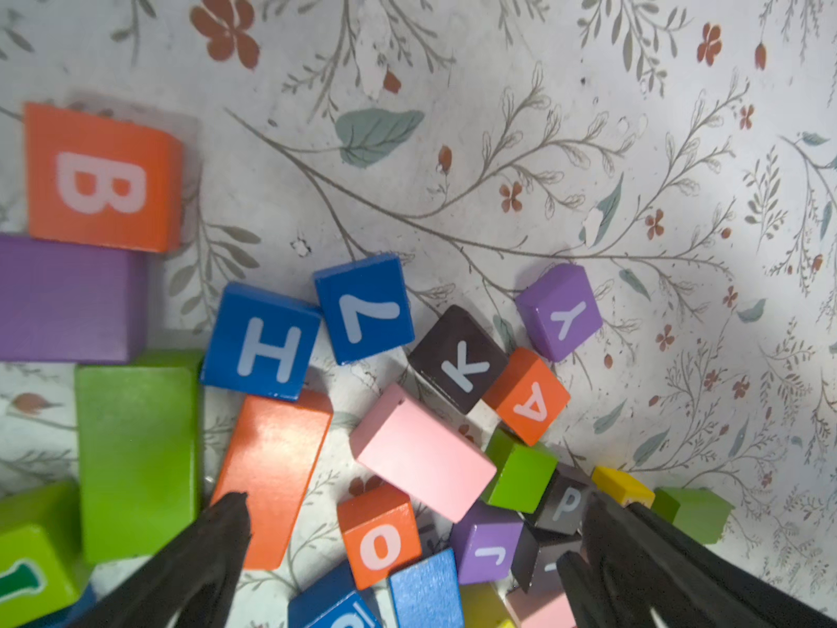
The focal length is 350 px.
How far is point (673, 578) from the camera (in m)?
0.06
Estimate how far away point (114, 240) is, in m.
0.09
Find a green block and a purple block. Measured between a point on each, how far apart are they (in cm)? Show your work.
Green block: at (136, 402), depth: about 10.1 cm
Purple block: at (63, 295), depth: about 9.1 cm
Difference across the image: about 3.1 cm
Depth difference = 10.1 - 9.1 = 1.0 cm
Total distance = sqrt(difference across the image^2 + depth difference^2) = sqrt(3.1^2 + 1.0^2) = 3.3 cm
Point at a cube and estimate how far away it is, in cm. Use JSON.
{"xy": [104, 168], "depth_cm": 8.9}
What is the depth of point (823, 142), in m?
0.21
